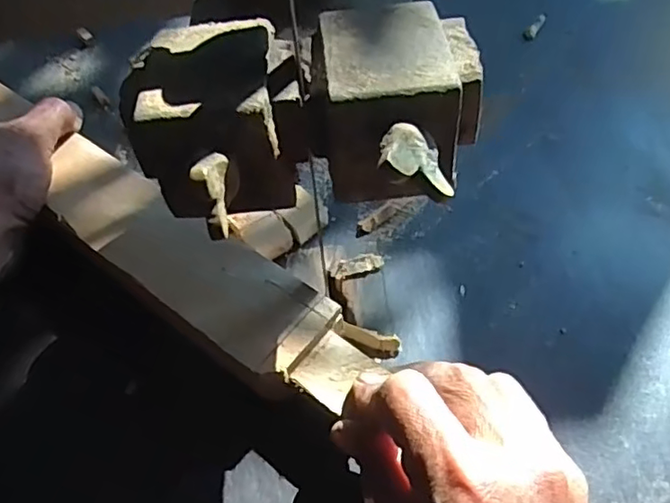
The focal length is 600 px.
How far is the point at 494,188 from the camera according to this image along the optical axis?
360mm

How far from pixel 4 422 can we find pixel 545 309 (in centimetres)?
28.1

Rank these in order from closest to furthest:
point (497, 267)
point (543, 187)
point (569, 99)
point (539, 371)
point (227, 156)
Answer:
1. point (227, 156)
2. point (539, 371)
3. point (497, 267)
4. point (543, 187)
5. point (569, 99)

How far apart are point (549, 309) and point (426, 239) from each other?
76 mm

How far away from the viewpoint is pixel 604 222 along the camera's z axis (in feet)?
1.128

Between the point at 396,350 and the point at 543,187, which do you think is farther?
the point at 543,187

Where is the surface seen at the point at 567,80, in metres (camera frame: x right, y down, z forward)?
(0.162, -0.119, 0.419)

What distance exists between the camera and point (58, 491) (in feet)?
0.917

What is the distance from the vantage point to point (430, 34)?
18.9 centimetres

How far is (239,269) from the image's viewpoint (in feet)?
0.977

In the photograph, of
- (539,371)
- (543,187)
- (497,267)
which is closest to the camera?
(539,371)

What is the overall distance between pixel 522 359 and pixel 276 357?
12.1 centimetres

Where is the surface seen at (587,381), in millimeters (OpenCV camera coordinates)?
(120, 62, 286)

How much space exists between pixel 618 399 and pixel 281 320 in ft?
0.530

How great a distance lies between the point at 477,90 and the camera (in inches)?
7.36

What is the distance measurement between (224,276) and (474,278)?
133 millimetres

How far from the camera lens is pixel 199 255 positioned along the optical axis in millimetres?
305

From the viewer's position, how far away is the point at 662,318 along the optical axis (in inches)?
12.00

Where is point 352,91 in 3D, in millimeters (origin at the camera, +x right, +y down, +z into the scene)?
(5, -46, 173)

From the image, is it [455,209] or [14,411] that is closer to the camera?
[14,411]

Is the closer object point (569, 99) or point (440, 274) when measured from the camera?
point (440, 274)

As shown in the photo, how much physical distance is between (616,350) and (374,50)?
20.1cm

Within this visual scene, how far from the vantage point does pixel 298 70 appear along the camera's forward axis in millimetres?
191
